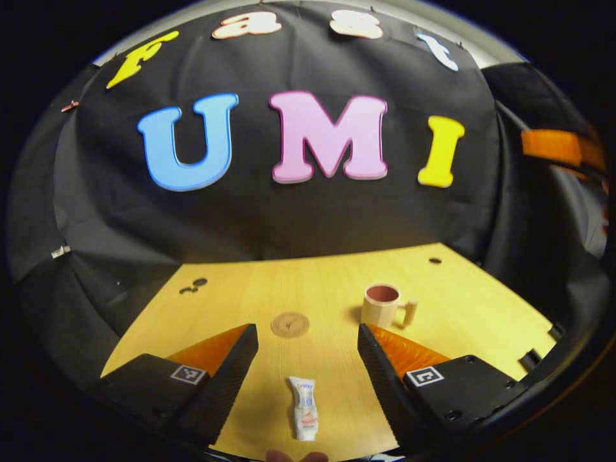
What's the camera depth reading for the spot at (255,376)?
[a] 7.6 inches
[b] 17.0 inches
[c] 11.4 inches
[c] 11.4 inches
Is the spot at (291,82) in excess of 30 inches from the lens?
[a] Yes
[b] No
[b] No
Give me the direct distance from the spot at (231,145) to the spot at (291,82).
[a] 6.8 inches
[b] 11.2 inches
[b] 11.2 inches
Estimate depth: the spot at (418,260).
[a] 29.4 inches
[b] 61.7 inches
[a] 29.4 inches
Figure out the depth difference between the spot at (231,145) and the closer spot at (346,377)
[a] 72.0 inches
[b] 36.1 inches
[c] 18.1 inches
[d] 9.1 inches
[d] 9.1 inches
